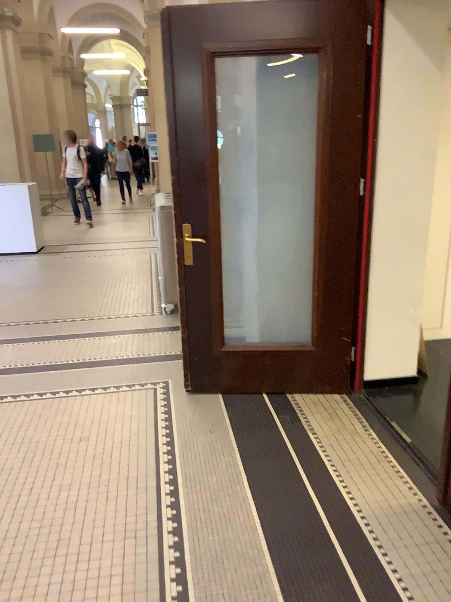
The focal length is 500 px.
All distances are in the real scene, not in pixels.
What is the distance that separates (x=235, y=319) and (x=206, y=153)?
4.72ft

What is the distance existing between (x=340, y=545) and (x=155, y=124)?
2.25 meters

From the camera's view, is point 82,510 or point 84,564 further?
point 82,510

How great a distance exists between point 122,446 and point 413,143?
7.37 feet

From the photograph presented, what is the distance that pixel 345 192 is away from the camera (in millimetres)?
2736

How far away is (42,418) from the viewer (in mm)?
2930

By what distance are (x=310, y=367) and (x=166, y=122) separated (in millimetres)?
1647

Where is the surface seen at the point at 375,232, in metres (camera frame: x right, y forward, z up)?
(0.84, 2.81, 0.37)

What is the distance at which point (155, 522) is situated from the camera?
6.90 feet

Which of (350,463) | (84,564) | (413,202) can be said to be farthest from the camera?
(413,202)

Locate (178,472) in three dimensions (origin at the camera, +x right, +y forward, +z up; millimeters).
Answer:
(-231, 2402, -834)

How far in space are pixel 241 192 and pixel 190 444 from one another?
69.1 inches

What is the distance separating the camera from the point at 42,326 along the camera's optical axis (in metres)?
4.39

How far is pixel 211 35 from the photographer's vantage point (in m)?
2.54

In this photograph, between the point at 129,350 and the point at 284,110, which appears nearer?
the point at 284,110

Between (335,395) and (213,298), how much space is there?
3.17 feet

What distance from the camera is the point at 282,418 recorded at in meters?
2.87

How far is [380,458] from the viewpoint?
97.0 inches

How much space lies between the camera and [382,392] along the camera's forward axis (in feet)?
10.1

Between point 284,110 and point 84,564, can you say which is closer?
point 84,564

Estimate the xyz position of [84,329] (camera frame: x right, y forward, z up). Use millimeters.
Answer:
(-1226, 4312, -259)

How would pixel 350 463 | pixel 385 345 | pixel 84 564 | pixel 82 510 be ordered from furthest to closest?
pixel 385 345 → pixel 350 463 → pixel 82 510 → pixel 84 564

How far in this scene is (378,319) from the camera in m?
2.97
